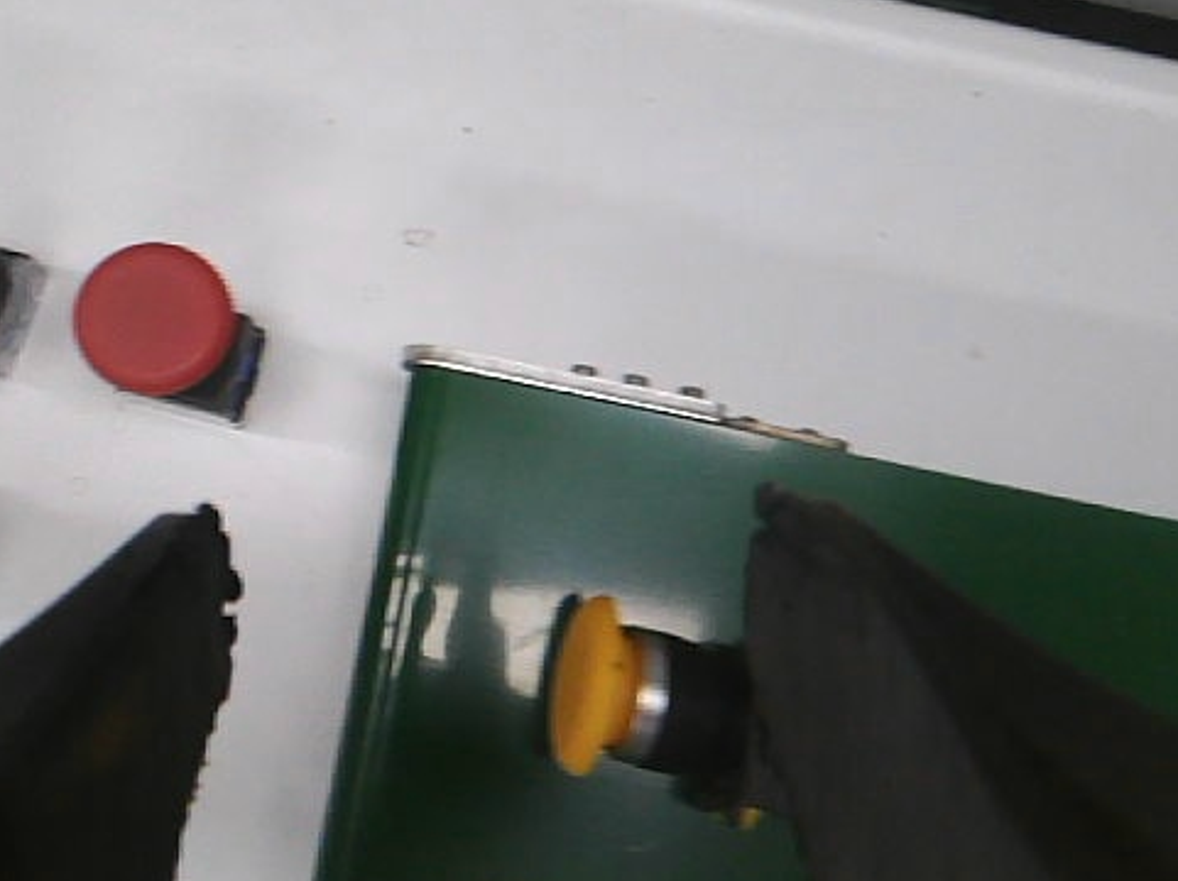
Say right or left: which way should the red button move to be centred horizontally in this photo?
right
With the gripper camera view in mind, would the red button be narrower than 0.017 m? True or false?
false
